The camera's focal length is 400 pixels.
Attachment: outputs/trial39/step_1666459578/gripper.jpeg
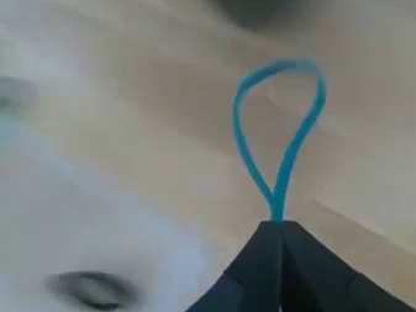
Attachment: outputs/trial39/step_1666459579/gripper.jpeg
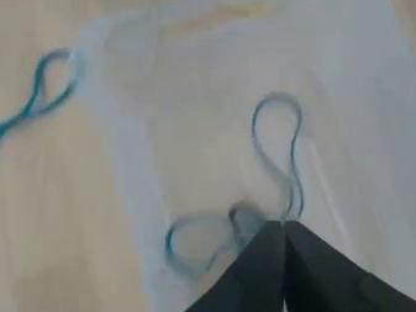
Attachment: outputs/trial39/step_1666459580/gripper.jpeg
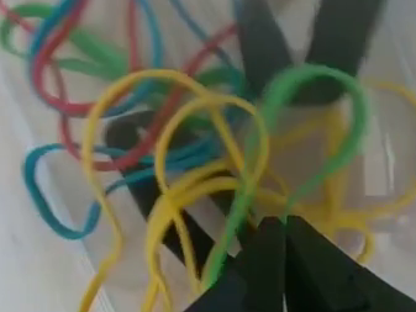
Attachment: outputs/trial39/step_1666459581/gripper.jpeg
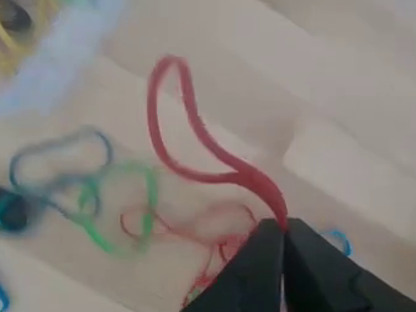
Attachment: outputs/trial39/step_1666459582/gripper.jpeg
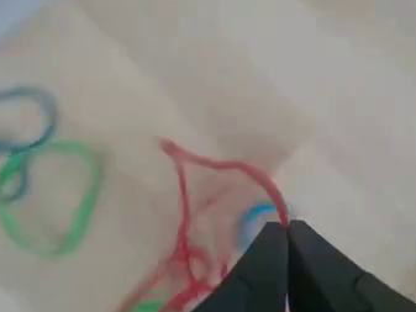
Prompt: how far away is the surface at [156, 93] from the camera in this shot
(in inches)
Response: 8.7

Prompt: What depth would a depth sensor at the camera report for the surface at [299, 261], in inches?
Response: 3.1

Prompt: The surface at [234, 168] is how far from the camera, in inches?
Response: 8.9

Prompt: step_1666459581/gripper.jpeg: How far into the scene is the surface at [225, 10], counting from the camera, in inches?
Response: 11.3

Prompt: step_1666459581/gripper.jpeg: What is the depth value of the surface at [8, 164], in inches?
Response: 10.6

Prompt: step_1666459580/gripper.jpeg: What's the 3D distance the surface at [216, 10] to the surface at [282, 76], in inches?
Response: 1.1

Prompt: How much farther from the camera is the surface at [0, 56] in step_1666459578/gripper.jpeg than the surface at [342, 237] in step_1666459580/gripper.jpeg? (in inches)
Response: 12.8

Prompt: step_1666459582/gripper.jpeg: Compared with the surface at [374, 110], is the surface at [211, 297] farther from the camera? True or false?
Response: False.

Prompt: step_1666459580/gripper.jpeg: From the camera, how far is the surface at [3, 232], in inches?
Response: 5.5

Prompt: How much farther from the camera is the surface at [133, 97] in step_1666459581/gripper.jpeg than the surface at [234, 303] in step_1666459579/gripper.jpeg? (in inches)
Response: 8.6

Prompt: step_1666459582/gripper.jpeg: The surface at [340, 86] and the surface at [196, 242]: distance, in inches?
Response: 4.8

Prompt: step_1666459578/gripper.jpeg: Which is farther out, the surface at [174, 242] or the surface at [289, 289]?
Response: surface at [174, 242]

